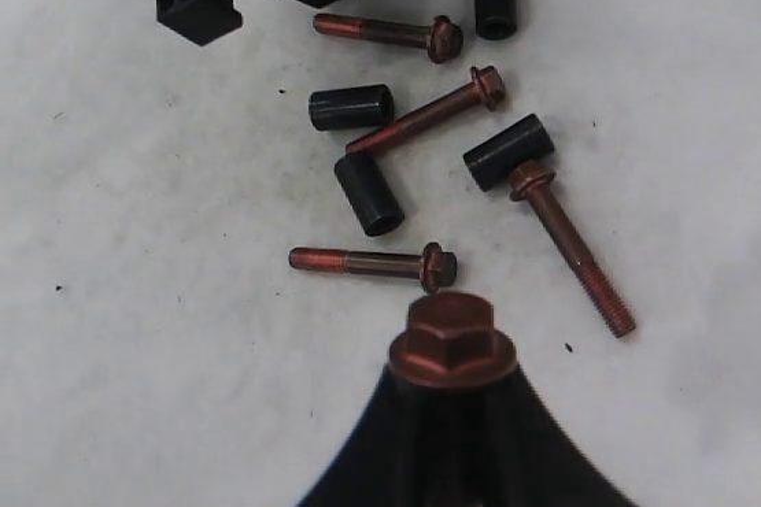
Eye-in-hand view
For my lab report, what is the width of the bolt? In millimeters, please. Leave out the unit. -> 18
